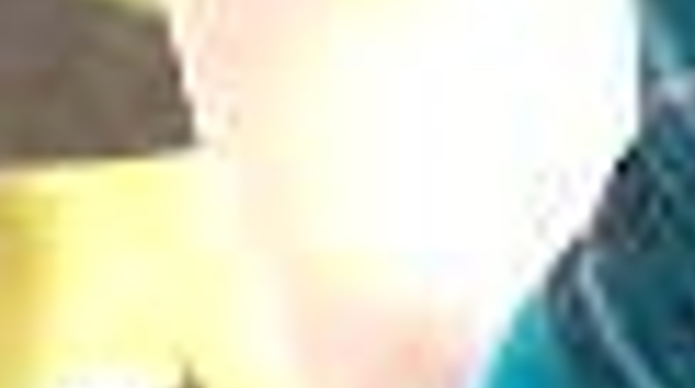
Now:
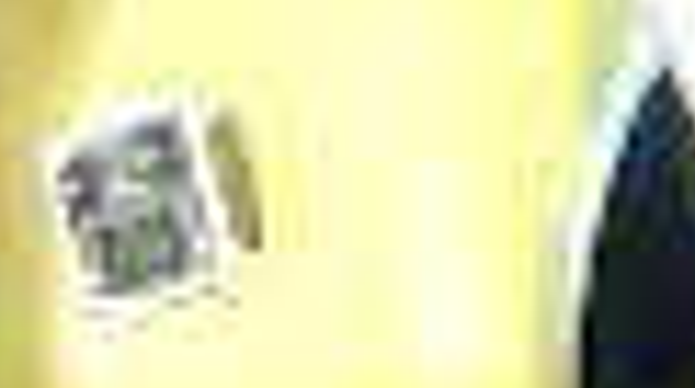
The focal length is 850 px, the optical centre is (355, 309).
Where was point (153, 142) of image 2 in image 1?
out of view
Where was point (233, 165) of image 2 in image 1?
out of view
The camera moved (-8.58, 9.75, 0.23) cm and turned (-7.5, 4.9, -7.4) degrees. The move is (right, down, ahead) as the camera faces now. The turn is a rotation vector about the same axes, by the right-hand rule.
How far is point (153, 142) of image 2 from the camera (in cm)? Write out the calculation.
In image 1: out of view, so can't triangulate
Estimated depth ≈ 62.2 cm
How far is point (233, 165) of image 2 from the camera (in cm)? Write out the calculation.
In image 1: out of view, so can't triangulate
Estimated depth ≈ 61.5 cm
